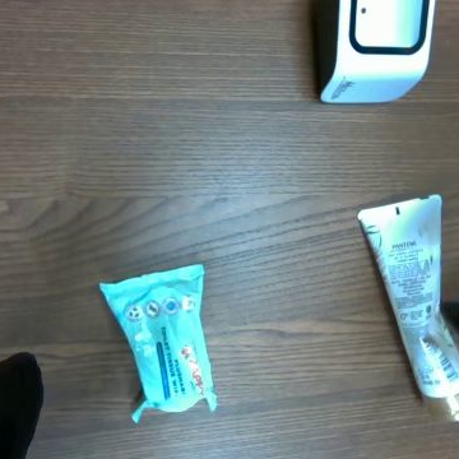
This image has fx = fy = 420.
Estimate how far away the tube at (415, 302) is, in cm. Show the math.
Physical size ≈ 20.9 cm
Opposite edges: (399, 203), (433, 413)
Size in the image = √((433 - 399)² + (413 - 203)²) = 213 px
Depth = focal length · physical size / size in the image = 420 · 20.9 / 213 = 41.2 cm
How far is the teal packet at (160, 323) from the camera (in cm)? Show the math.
Physical size ≈ 11.6 cm
Opposite edges: (151, 275), (178, 411)
Size in the image = √((178 - 151)² + (411 - 275)²) = 139 px
Depth = focal length · physical size / size in the image = 420 · 11.6 / 139 = 35.1 cm
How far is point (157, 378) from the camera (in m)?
0.340
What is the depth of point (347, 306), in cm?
40.8
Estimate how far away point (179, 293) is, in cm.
35.4
